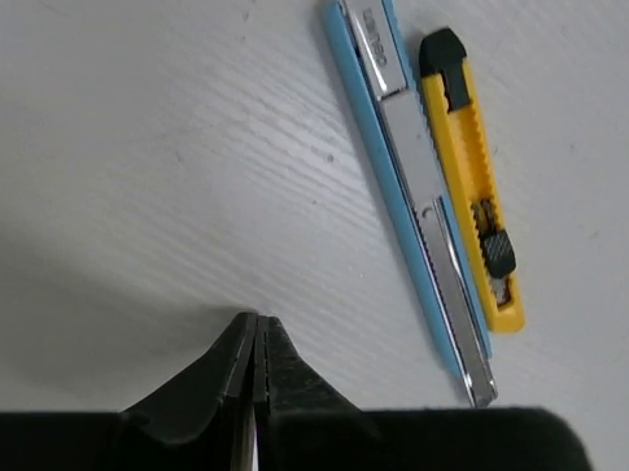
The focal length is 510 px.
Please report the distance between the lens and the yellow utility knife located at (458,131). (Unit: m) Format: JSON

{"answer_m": 0.152}

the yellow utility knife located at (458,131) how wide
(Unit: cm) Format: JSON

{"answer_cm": 1.4}

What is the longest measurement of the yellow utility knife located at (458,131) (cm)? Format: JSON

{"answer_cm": 9.9}

